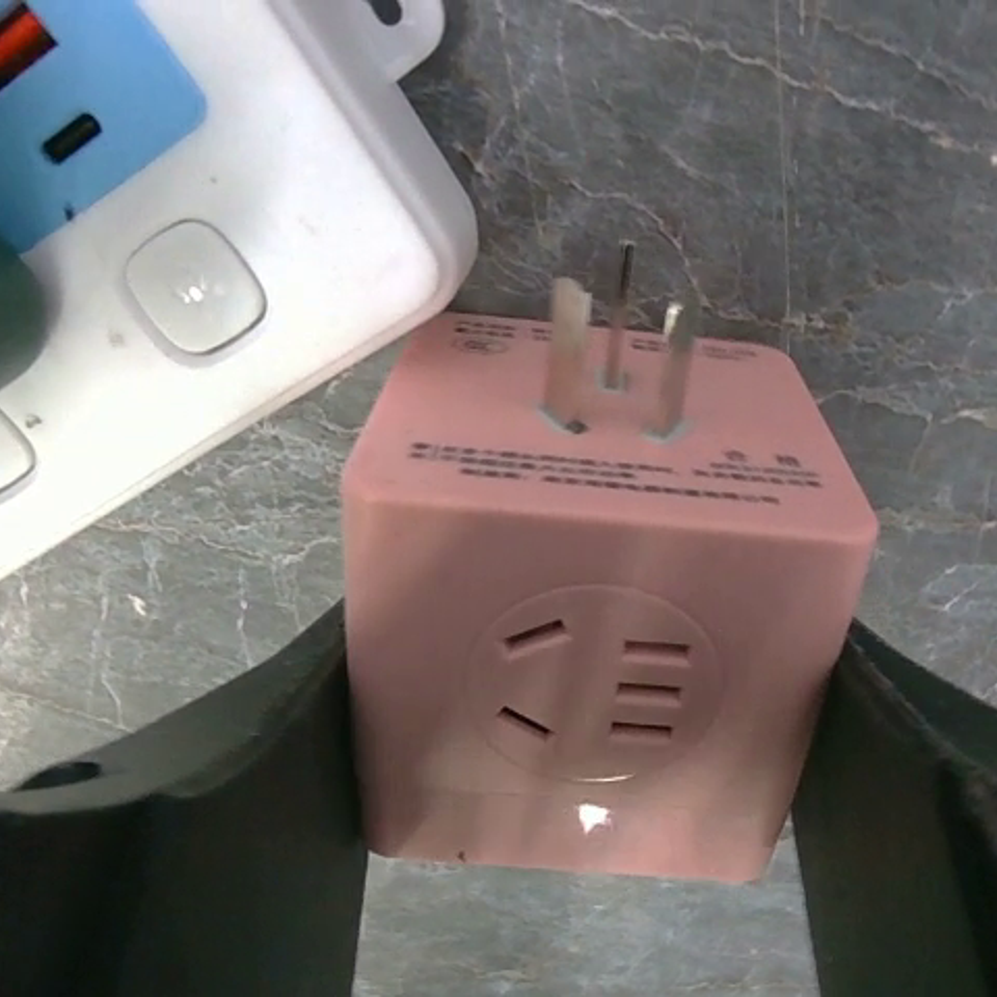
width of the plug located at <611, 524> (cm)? 5.8 centimeters
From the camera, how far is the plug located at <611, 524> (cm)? 9.7 centimeters
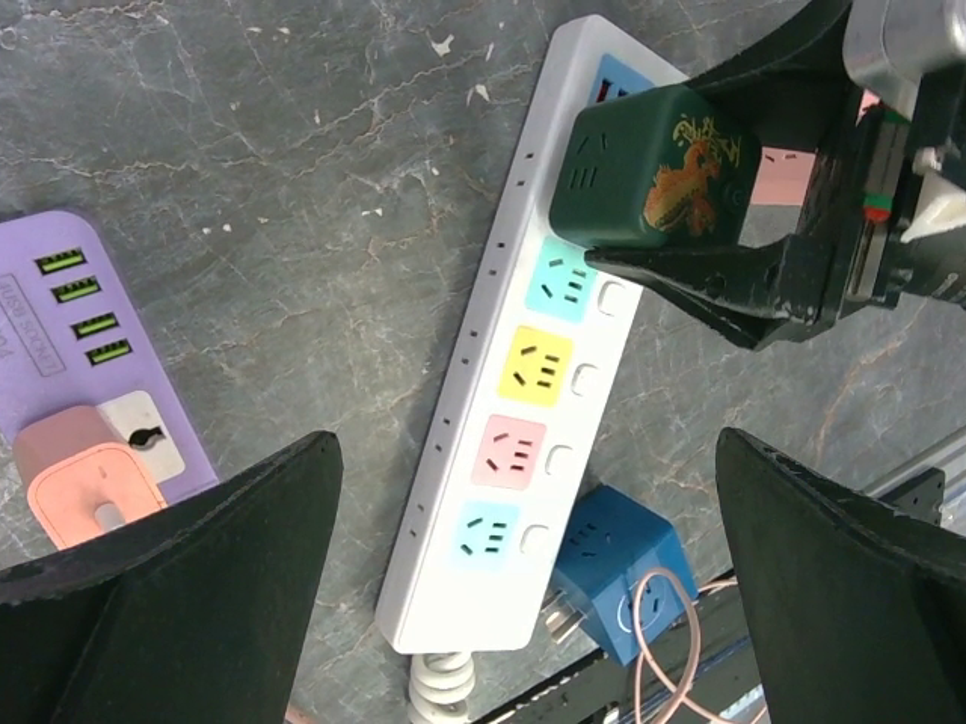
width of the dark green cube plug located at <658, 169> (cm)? 7.7 centimeters
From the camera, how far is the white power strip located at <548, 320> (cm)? 30.0 centimeters
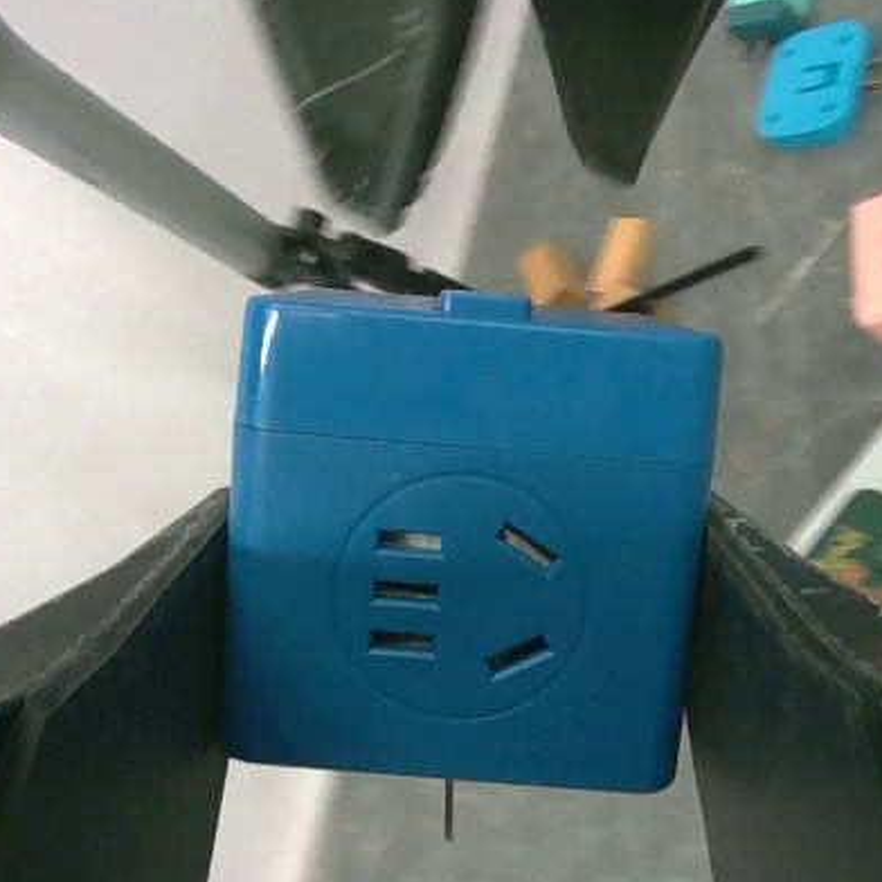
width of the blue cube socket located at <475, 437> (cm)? 5.7 centimeters
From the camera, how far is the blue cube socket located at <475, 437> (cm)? 11.4 centimeters
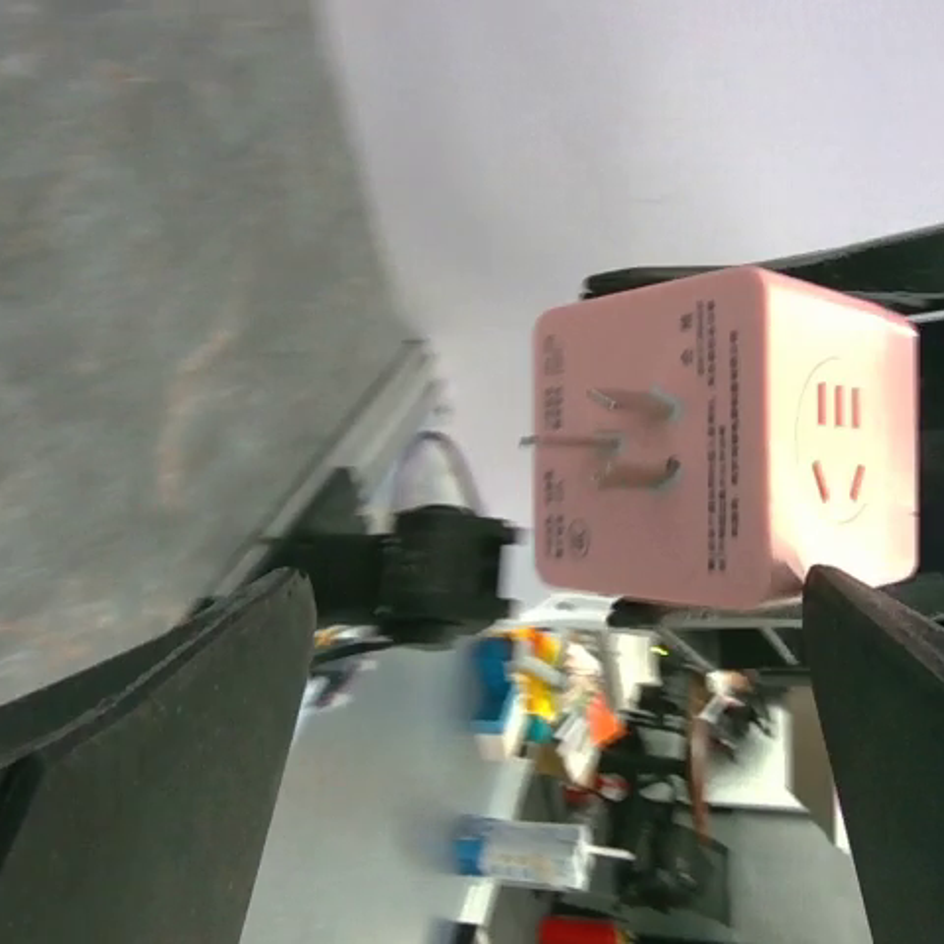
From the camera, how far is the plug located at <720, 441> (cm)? 14.6 centimeters
